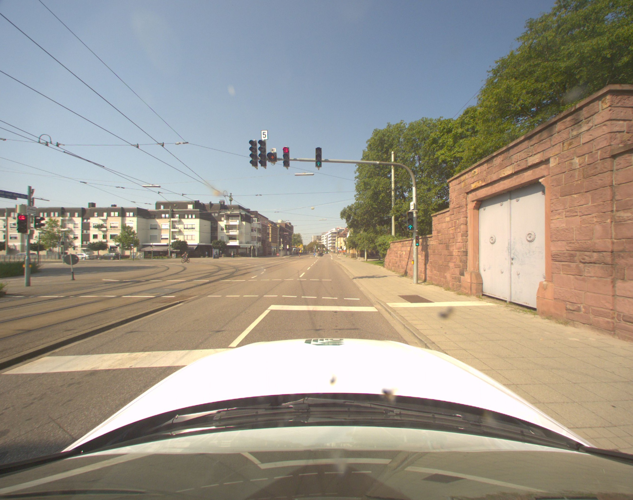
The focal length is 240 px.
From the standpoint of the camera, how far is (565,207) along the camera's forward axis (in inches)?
173

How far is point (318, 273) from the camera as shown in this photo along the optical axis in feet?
54.4

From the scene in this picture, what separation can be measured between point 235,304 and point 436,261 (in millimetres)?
7869

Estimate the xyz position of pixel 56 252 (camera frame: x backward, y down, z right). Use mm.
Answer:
(-54737, 969, -61219)

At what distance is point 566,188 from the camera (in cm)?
435

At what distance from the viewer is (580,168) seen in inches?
162

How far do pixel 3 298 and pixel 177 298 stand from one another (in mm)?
6031

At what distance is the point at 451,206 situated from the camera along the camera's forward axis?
332 inches

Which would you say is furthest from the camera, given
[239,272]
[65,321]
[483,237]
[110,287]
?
[239,272]

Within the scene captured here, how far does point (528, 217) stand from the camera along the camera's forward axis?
554cm

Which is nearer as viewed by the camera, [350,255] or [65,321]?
[65,321]

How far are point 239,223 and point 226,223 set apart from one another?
143 inches

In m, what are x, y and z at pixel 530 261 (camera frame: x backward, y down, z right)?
(-5.49, 0.29, 4.86)

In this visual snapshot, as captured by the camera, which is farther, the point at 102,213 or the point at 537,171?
the point at 102,213

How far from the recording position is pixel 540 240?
16.9 ft

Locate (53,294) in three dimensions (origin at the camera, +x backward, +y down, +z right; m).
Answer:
(-9.07, 1.74, -10.26)

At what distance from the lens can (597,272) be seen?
3866 mm

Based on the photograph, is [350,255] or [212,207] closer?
[350,255]

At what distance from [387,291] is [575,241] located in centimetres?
536

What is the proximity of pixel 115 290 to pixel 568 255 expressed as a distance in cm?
1446

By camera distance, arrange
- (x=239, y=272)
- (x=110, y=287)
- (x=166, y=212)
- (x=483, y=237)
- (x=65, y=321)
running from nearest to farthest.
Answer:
(x=65, y=321) → (x=483, y=237) → (x=110, y=287) → (x=239, y=272) → (x=166, y=212)

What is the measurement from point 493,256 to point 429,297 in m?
2.08

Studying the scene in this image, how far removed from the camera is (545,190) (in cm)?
489
